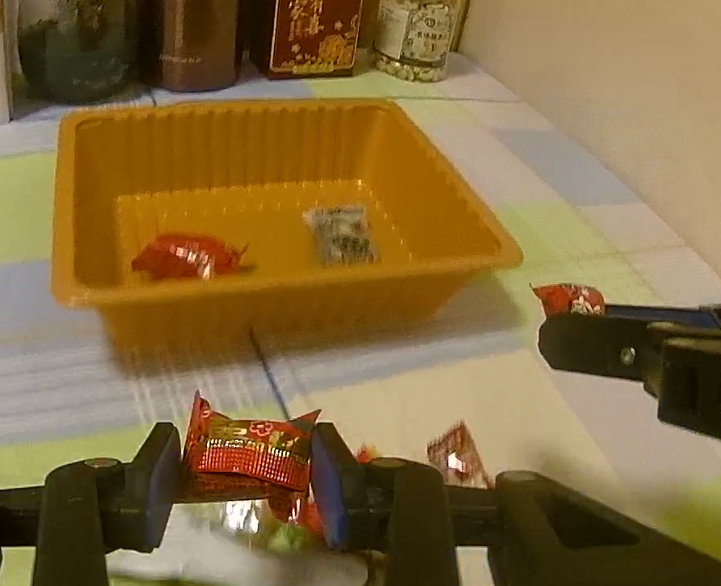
(1) Which is farther from the spot the photo was taken from, pixel (421, 204) or pixel (537, 183)?
[A] pixel (421, 204)
[B] pixel (537, 183)
Solution: B
(2) how far away is pixel (440, 499) from the camera in this shot
[A] 153 mm
[B] 92 mm
Solution: B
(3) If you stretched a string from pixel (143, 223) straight to pixel (421, 204), how long would it be?
[A] 1258 mm
[B] 375 mm
[C] 687 mm
[D] 205 mm
Solution: D
(4) Taking 300 mm as the threshold, is pixel (284, 264) beyond it from the camera?
[A] No
[B] Yes
Solution: B
(5) Now find how far pixel (432, 558) is from pixel (712, 478).
[A] 371 mm
[B] 638 mm
Solution: A
(6) Pixel (143, 223) is it farther from camera than pixel (712, 478)?
[A] Yes
[B] No
Solution: A
(7) Compute the depth of pixel (432, 558) in camera coordinates.
[A] 75 mm
[B] 446 mm
[C] 246 mm
[D] 135 mm
Solution: A
